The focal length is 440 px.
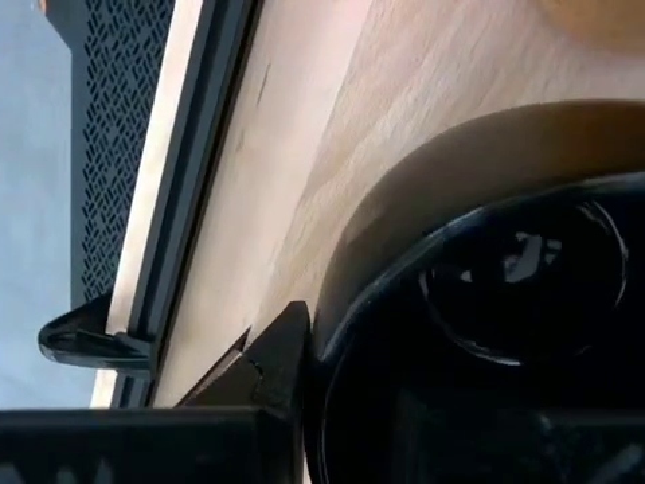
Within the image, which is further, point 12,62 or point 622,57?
point 12,62

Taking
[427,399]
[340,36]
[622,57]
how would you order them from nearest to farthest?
[427,399], [622,57], [340,36]

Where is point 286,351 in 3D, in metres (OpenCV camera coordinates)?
(-0.006, 0.019, 0.076)

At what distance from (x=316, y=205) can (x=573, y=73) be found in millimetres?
102

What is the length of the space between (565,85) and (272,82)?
10.7 cm

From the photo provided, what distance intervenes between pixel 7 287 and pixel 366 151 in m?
1.763

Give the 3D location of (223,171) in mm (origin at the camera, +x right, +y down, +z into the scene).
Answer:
(-46, -33, 198)

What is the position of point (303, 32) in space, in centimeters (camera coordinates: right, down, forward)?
(-0.8, -8.3, 17.4)

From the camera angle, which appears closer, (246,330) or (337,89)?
(337,89)

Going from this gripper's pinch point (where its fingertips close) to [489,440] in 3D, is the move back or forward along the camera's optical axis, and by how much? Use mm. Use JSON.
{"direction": "back", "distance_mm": 64}

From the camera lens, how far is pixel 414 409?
64 millimetres

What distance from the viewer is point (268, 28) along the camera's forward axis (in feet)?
0.583

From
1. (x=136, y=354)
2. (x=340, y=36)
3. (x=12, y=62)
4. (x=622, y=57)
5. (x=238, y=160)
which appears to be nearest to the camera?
(x=622, y=57)

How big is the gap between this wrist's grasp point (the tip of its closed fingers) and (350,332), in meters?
0.040

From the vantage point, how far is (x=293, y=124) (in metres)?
0.184

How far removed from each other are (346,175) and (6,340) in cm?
190.7

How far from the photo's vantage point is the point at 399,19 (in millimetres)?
162

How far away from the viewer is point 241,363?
70mm

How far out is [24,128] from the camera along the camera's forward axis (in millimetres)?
1276

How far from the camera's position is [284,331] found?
0.085 meters

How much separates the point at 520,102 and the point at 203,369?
193mm

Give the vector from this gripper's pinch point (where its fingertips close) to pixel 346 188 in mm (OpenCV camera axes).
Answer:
(9, -42, 74)

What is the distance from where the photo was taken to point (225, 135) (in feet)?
0.636

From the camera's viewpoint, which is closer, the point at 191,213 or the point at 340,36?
the point at 340,36

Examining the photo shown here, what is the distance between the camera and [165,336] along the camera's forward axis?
0.773ft

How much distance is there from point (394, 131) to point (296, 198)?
0.050 m

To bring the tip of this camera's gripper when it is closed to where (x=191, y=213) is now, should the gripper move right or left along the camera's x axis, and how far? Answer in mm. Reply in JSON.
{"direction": "left", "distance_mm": 62}
